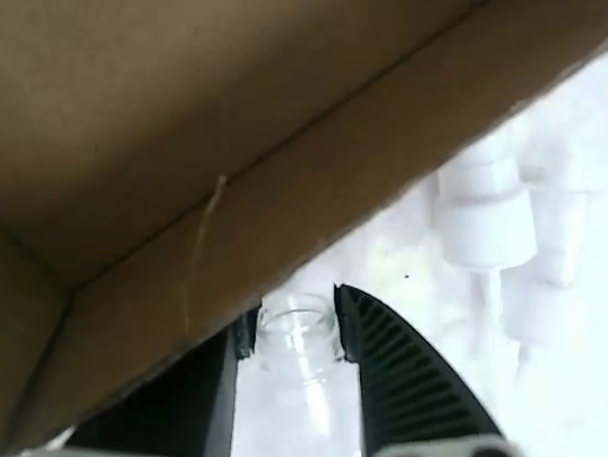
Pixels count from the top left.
Note to self: check how much farther the point at (565,246) is from the camera than the point at (156,7). A rough figure will do.
Around 4 cm deeper.
Work out which of the point at (82,107) and the point at (602,168) is closer to the camera.
The point at (82,107) is in front.
Depth ordering question: the point at (236,68) in front of the point at (559,237) relative to the camera?
Yes
Camera distance of the point at (161,8)? A rough figure will do.
Somewhere near 12 cm.
